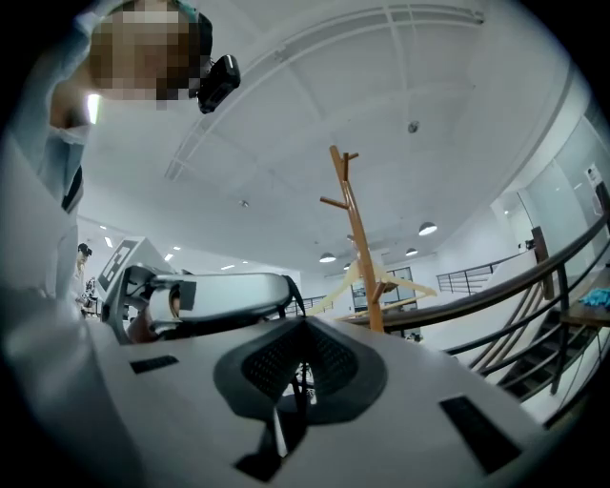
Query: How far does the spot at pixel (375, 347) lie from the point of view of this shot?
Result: The spot at pixel (375, 347) sits about 0.059 m away.
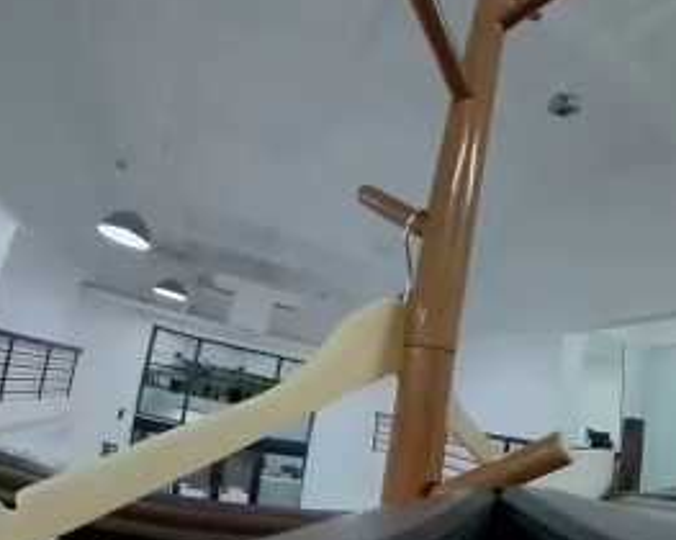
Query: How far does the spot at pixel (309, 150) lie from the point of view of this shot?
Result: The spot at pixel (309, 150) sits about 4.019 m away.
